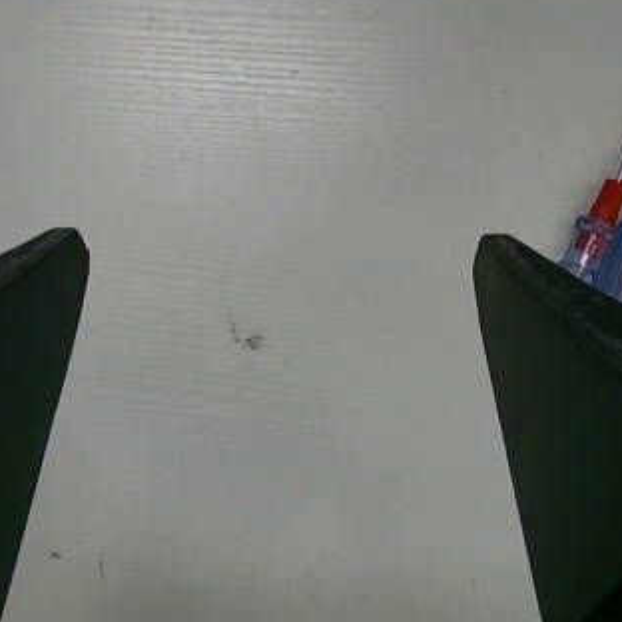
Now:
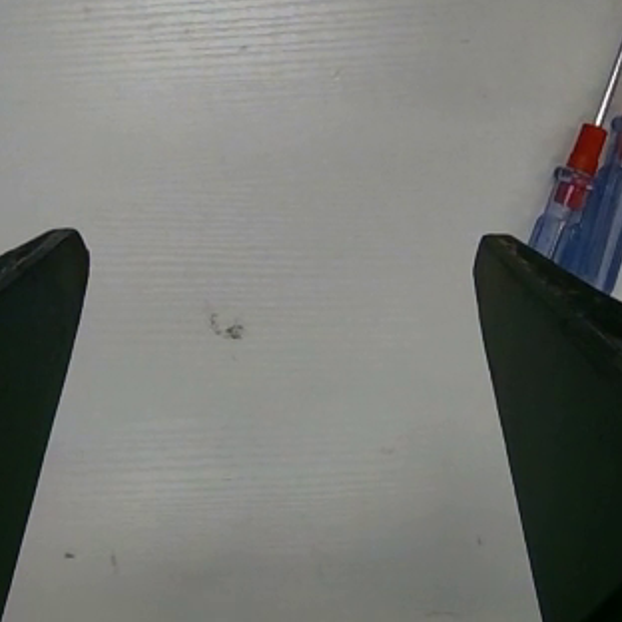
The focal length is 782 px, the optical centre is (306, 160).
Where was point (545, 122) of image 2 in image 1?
[570, 175]
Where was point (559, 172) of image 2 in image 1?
[581, 220]
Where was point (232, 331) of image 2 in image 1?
[251, 341]
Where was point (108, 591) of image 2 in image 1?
[92, 596]
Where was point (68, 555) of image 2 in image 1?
[55, 554]
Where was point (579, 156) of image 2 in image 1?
[600, 207]
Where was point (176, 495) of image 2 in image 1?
[175, 501]
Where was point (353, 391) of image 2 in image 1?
[364, 414]
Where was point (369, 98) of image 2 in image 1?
[408, 133]
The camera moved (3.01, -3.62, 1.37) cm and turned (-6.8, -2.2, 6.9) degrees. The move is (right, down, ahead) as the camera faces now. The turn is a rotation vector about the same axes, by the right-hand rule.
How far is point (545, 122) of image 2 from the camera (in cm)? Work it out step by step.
Same point in image 1: (570, 175)
Lens distortion: small
With the camera's turn undone = (570, 175) rotated by (6.8, 2.2, -6.9) degrees = (600, 47)
Parallax in y = 47 - 122 = -75 px
Pixels from centre = 47 - 160 = -113 px
Depth = (focal length × move down - pixels from centre × move ahead) / parallax = (782 × (-3.62) - (-113) × 1.37) / (-75) = (-2830.84 - (-154.81)) / (-75) = -2676.03 / (-75) = 35.7 cm
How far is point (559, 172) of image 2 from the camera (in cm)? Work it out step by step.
Same point in image 1: (581, 220)
Lens distortion: small
With the camera's turn undone = (581, 220) rotated by (6.8, 2.2, -6.9) degrees = (615, 92)
Parallax in y = 92 - 172 = -80 px
Pixels from centre = 92 - 160 = -68 px
Depth = (focal length × move down - pixels from centre × move ahead) / parallax = (782 × (-3.62) - (-68) × 1.37) / (-80) = (-2830.84 - (-93.16)) / (-80) = -2737.68 / (-80) = 34.2 cm
